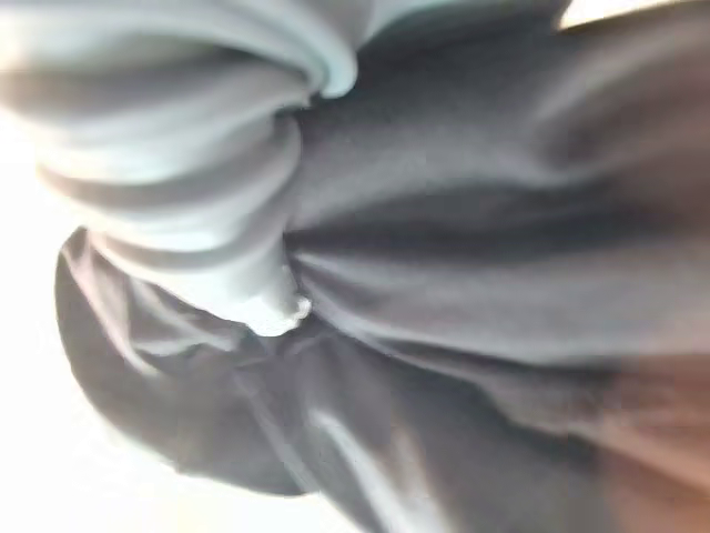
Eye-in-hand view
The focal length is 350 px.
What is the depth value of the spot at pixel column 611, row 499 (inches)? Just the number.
3.0
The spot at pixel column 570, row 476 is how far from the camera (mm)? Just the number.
81
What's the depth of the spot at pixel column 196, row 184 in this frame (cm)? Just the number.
8.2
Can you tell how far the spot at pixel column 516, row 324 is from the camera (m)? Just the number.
0.080
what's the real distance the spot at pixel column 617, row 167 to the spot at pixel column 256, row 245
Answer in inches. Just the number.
3.1
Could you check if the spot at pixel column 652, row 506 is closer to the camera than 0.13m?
yes
